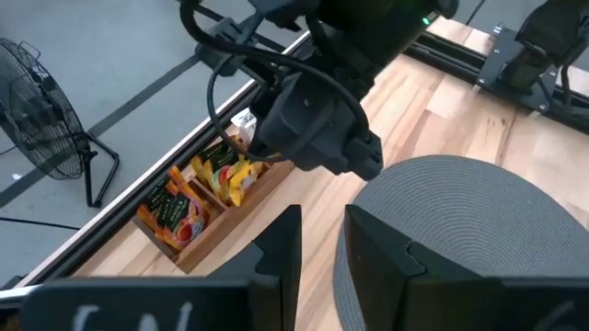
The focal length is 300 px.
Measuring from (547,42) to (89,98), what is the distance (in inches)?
73.08

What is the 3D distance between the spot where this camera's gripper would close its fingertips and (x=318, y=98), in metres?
0.102

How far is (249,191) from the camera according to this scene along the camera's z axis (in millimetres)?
372

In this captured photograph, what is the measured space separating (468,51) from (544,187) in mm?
297

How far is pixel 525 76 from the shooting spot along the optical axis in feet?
1.663

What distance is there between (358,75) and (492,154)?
15.41 inches

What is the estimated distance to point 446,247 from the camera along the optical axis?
1.288 feet

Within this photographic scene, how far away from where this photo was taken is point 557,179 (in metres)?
0.461

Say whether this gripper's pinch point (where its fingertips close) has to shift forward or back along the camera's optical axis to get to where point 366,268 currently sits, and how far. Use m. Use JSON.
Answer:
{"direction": "back", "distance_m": 0.030}

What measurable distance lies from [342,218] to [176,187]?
0.217 metres

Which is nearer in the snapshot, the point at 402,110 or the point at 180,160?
the point at 180,160

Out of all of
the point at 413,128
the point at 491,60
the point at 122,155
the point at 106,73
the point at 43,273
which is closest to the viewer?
the point at 43,273

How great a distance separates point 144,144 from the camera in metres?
1.427

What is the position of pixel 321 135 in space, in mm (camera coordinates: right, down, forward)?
(16, -21, 188)

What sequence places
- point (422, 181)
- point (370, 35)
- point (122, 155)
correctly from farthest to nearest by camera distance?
1. point (122, 155)
2. point (422, 181)
3. point (370, 35)

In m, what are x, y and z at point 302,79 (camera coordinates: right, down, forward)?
(0.003, -0.056, 0.189)

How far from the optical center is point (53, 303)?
1.35 inches

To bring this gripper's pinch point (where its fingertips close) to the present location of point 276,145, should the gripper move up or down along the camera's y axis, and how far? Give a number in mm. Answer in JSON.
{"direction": "up", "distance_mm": 34}

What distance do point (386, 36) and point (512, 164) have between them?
16.15 inches

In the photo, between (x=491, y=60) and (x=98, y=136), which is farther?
(x=98, y=136)

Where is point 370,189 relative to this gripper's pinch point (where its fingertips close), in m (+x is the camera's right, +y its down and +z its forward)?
(0.096, 0.012, 0.322)

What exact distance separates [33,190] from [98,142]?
322 mm

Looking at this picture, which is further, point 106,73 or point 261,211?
point 106,73

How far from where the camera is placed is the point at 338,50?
0.641 feet

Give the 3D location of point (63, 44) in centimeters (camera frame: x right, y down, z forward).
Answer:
(-140.8, -74.5, 177.5)

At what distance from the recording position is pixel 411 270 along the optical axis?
0.060m

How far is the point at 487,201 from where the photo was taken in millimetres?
432
